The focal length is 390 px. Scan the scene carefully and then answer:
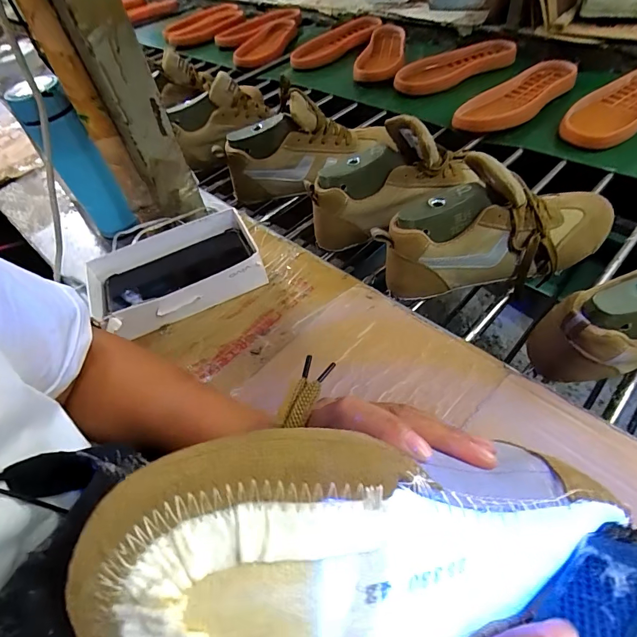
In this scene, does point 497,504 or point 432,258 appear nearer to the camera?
point 497,504

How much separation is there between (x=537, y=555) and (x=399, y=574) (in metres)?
0.089

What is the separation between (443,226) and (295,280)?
7.06 inches

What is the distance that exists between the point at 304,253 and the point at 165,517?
1.338ft

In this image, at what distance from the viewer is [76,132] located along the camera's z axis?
453mm

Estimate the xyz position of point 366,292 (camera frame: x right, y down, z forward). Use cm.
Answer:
(5.4, -2.9, 44.2)

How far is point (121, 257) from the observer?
0.475 meters

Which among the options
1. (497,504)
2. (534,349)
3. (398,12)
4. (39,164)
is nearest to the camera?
(497,504)

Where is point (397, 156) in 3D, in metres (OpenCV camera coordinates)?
(0.103, -0.212, 0.515)

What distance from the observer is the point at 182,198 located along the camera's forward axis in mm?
500

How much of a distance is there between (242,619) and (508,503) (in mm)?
126

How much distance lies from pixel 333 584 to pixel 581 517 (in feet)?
0.487

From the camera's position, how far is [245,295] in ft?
1.535

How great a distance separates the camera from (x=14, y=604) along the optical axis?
0.486 ft

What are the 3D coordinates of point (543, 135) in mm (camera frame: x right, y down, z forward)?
(390, -317, 681)

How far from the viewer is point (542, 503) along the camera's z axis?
195 millimetres

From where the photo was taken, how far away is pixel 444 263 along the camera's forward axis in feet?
1.426

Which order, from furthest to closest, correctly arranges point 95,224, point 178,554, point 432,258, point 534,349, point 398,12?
point 398,12 → point 95,224 → point 432,258 → point 534,349 → point 178,554

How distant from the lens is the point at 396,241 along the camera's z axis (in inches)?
16.96

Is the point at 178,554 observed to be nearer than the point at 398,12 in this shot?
Yes

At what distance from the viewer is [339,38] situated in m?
1.044

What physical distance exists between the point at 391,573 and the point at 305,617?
3.4 centimetres
